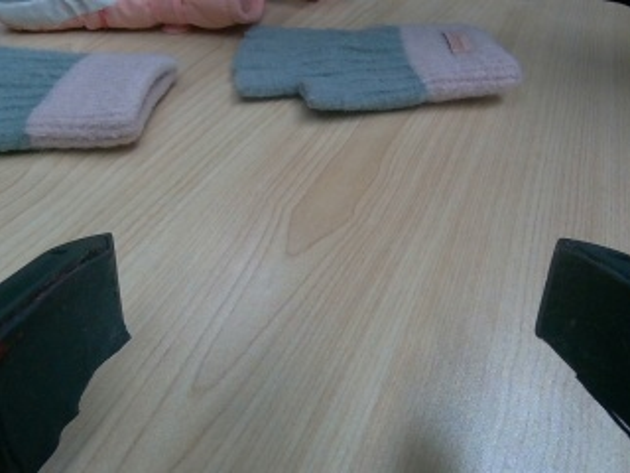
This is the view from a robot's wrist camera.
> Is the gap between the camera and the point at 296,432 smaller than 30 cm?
yes
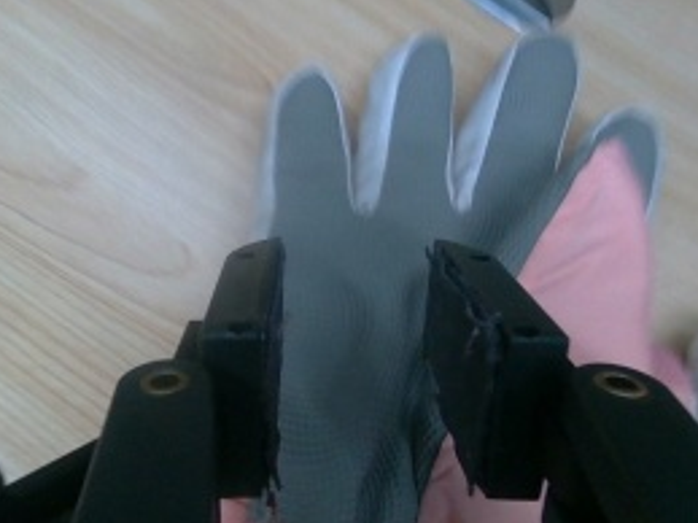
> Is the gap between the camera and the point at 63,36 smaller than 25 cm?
yes
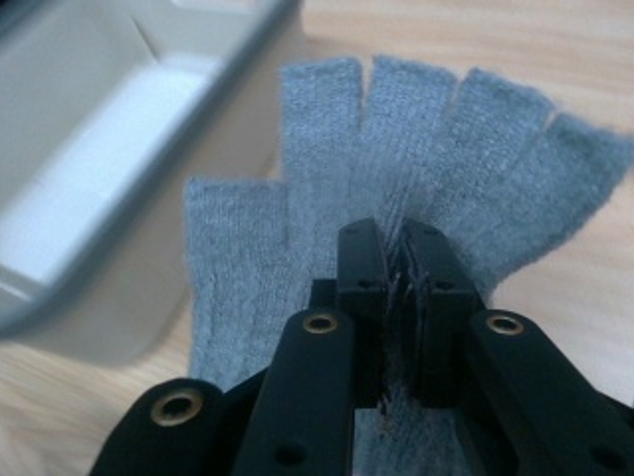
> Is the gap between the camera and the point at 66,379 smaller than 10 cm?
no
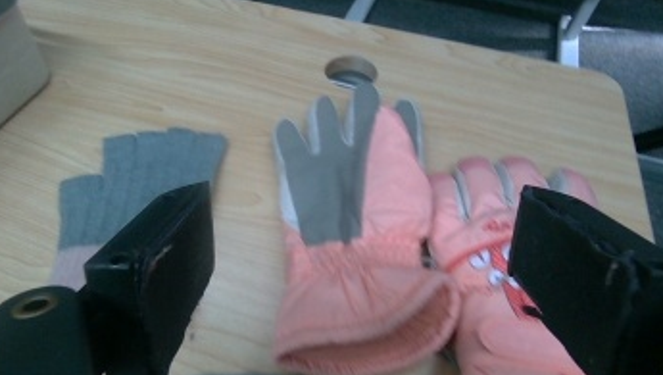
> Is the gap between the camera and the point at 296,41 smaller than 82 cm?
yes
